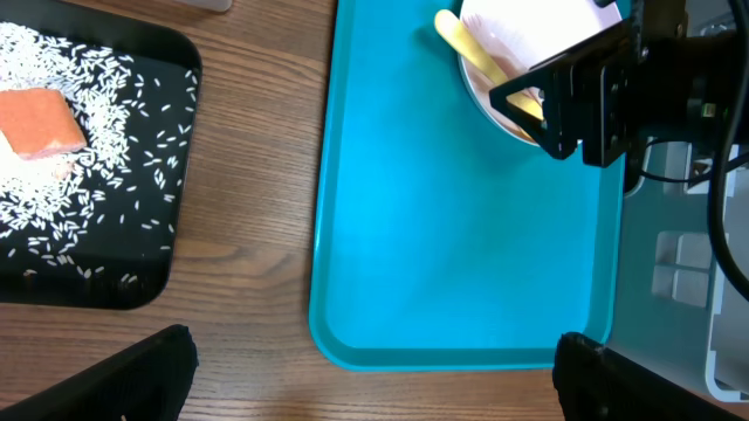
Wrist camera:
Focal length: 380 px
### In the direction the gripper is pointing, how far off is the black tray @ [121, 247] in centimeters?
Roughly 16.2 cm

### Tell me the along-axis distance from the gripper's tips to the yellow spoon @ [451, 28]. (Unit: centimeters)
Roughly 28.6 cm

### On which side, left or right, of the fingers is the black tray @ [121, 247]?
Left

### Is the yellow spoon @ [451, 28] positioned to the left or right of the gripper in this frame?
Right

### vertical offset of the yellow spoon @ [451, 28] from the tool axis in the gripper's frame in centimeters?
Up by 7.0 cm

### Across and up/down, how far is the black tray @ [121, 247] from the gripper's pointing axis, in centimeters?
Left by 18.4 cm, down by 7.1 cm

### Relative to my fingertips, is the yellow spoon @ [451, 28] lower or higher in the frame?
Higher

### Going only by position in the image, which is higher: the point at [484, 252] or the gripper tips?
The point at [484, 252]

